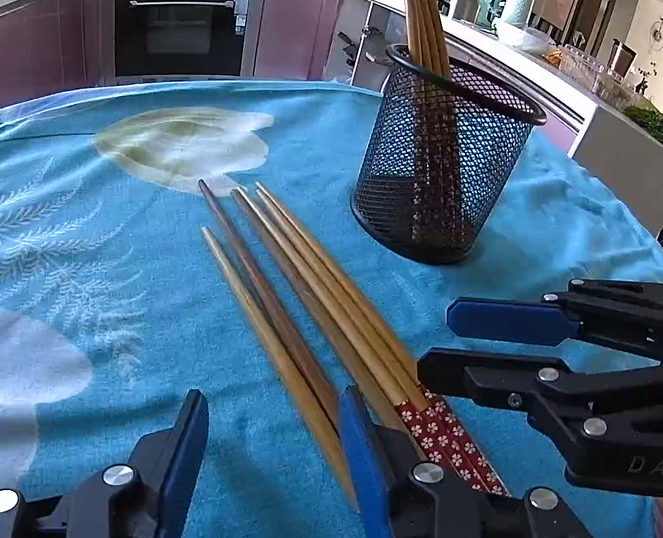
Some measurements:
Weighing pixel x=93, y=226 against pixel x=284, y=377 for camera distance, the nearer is pixel x=284, y=377.
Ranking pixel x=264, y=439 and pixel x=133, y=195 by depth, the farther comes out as pixel x=133, y=195.
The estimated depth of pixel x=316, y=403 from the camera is 13.7 centimetres.
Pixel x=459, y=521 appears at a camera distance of 6.1 centimetres.
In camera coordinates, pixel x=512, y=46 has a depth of 86.1 centimetres.
